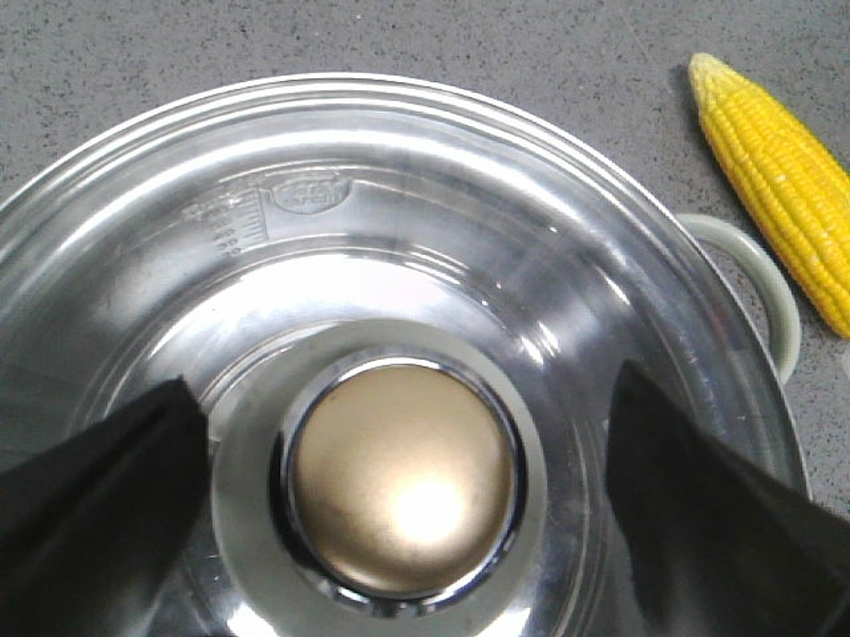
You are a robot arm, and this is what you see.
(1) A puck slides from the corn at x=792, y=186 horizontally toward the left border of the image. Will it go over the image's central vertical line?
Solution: yes
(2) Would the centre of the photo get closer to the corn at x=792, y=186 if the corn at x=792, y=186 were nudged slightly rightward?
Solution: no
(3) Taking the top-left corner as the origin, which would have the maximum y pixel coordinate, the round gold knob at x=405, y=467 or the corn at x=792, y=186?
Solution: the round gold knob
